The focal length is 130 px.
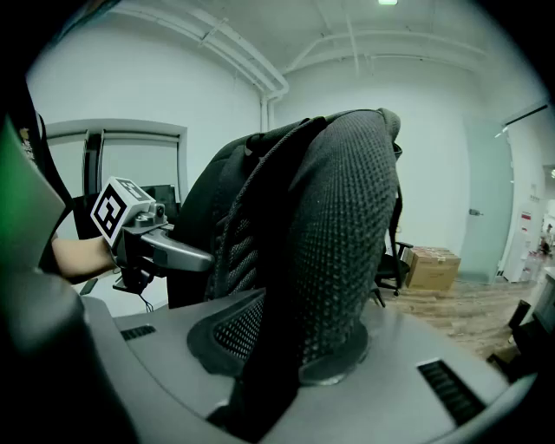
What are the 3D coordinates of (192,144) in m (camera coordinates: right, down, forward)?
(-0.913, -0.821, 1.118)

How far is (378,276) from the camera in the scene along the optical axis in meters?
1.075

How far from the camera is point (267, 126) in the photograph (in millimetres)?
1959

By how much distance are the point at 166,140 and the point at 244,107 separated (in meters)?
1.221

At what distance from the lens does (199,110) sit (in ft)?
3.590

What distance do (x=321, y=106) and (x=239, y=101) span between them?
1.305 metres

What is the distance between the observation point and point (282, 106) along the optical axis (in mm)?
1976

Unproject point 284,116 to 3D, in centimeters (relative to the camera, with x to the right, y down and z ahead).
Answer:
(11.0, -190.7, 199.6)

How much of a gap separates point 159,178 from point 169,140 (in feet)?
1.459

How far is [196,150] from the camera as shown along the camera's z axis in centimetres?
116.6

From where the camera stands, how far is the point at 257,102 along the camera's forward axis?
1.774 m

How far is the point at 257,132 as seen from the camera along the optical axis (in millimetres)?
1879

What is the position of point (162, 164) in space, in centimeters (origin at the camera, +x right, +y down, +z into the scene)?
(-121.4, -60.7, 104.2)

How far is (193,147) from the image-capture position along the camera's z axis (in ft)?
3.731

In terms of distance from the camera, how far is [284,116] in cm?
199.9

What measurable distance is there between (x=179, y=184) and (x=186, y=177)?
0.160m
